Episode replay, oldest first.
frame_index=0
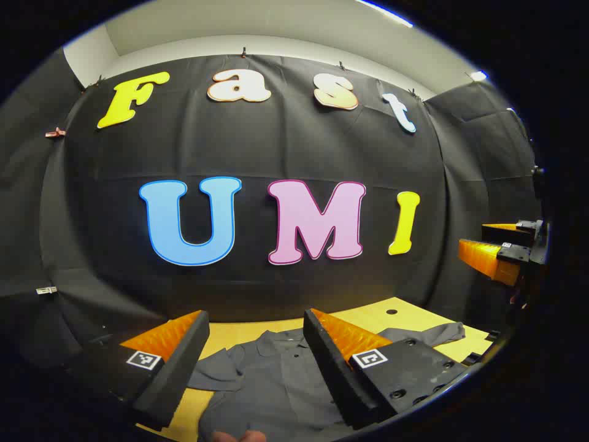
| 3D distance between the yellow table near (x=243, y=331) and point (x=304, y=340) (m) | 0.23 |
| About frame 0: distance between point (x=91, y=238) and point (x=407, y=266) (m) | 1.33 |
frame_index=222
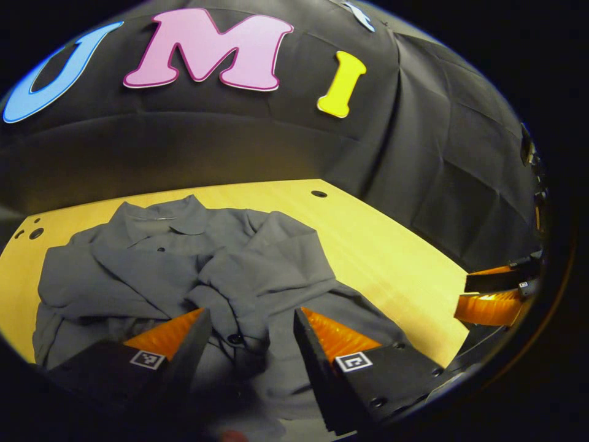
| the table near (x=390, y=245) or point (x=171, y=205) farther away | table near (x=390, y=245) |
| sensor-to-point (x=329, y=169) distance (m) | 0.71 |
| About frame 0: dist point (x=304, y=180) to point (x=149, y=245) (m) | 0.57 |
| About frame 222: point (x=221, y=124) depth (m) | 0.39 |
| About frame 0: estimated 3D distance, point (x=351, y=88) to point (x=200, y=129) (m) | 0.70 |
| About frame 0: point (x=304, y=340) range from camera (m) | 0.55 |
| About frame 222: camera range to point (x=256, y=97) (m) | 0.38 |
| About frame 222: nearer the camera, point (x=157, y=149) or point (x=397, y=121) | point (x=157, y=149) |
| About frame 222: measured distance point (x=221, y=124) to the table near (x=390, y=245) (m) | 0.52 |
